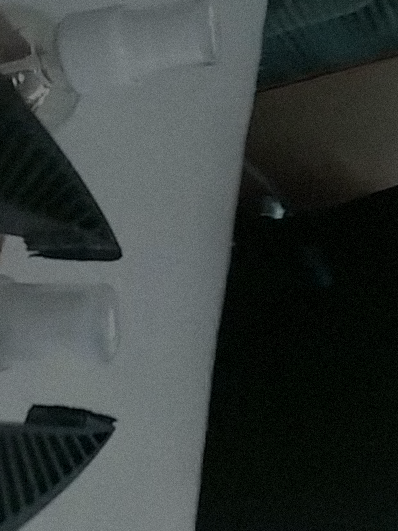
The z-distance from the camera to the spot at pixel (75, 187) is 11.9 cm.
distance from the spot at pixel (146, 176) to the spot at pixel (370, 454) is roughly 28.0 cm
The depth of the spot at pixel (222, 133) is 45.1 cm.
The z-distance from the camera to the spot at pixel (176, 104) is 40.4 cm.
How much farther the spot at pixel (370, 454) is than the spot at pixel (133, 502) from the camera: 11.4 cm.
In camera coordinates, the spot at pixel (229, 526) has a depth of 53.5 cm.
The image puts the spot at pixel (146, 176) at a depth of 37.4 cm.
